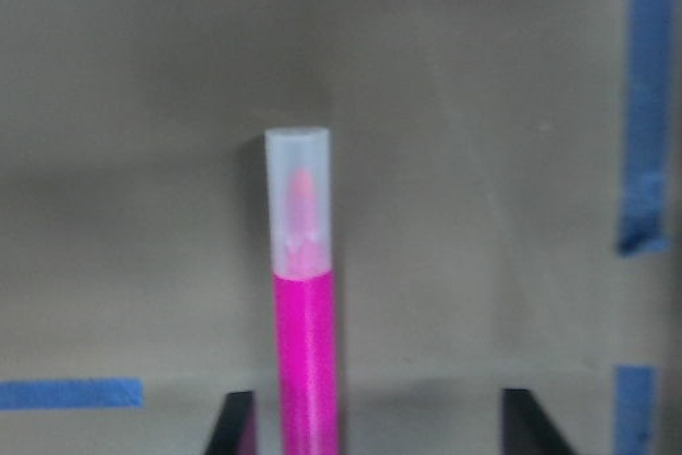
range to the pen located at [308, 383] from gripper tips (millimetres):
32
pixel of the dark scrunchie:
not visible
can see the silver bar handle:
no
